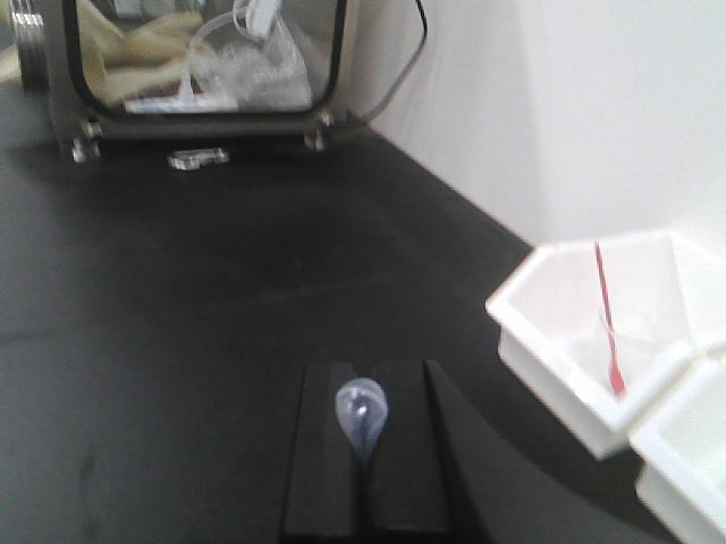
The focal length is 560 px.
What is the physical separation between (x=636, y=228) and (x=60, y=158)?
749 millimetres

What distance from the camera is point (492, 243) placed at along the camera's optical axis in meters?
0.765

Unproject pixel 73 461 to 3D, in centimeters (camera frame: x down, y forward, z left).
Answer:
(14.3, 39.2, 20.0)

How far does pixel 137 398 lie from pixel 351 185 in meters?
0.490

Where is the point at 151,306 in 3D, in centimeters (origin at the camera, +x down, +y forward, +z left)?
(4.9, 54.3, 20.4)

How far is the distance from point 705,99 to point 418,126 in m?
0.484

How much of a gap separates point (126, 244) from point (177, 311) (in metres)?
0.136

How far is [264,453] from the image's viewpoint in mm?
89

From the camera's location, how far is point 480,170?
33.69 inches

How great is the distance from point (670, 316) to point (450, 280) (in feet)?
0.770

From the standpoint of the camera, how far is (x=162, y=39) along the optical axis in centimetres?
82.4

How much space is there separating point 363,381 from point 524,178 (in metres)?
0.726

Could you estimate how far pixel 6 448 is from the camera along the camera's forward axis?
0.391 meters

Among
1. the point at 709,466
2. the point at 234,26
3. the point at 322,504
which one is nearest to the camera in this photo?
the point at 322,504

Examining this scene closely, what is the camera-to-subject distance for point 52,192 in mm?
702

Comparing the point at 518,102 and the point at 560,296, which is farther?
the point at 518,102

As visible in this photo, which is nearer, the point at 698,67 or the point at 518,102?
the point at 698,67

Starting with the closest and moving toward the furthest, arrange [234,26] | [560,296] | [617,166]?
1. [560,296]
2. [617,166]
3. [234,26]

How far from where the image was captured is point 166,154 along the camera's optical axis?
33.23 inches

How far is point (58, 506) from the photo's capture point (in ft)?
1.190

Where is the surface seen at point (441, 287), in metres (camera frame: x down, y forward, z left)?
(0.037, 0.654, -0.093)

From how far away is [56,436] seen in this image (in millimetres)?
406

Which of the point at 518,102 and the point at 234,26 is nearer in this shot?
the point at 518,102
